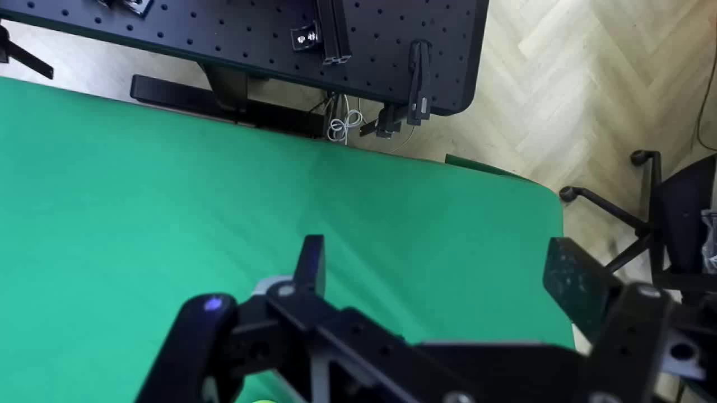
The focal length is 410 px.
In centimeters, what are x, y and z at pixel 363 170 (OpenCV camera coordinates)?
(0.6, -5.4, 67.3)

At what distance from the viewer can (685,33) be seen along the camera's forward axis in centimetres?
188.5

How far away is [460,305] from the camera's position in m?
0.738

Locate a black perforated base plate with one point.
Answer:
(251, 34)

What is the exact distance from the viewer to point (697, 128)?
194.4cm

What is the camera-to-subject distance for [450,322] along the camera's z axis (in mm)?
735

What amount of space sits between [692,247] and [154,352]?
5.318ft

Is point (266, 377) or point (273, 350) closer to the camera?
point (273, 350)

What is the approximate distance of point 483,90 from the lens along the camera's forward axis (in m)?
1.623

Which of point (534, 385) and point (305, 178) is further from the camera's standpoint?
point (305, 178)

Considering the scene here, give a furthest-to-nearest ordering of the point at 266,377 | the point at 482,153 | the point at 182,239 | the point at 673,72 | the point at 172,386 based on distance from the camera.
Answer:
the point at 673,72 → the point at 482,153 → the point at 266,377 → the point at 182,239 → the point at 172,386

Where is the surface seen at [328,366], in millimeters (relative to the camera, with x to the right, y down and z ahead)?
(-7, 37, 94)

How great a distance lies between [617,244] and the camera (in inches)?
72.75

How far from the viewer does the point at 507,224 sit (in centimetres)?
75.6

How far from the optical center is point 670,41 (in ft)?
6.114

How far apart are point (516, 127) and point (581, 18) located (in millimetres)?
551

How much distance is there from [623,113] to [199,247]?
1913mm

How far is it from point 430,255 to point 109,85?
3.454ft
